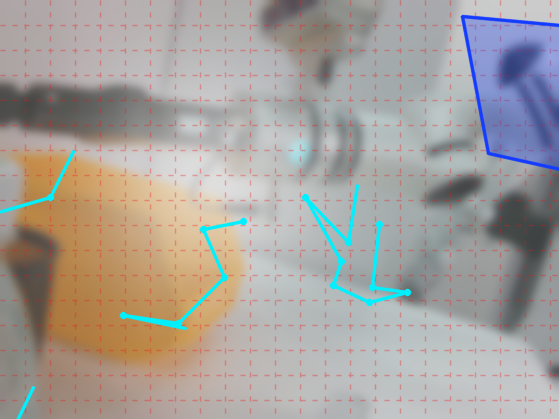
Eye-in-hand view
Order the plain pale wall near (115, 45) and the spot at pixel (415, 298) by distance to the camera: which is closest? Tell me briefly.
The plain pale wall near (115, 45) is nearer the lens.
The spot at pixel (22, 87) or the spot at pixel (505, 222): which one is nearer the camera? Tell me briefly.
Going with the spot at pixel (22, 87).
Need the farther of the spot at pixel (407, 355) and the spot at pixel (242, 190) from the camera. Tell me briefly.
The farther one is the spot at pixel (242, 190).
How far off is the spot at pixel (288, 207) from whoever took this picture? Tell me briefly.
Approximately 802 millimeters.
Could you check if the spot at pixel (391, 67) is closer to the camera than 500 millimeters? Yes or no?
No.
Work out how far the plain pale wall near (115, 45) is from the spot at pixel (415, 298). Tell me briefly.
Just about 1469 millimeters.
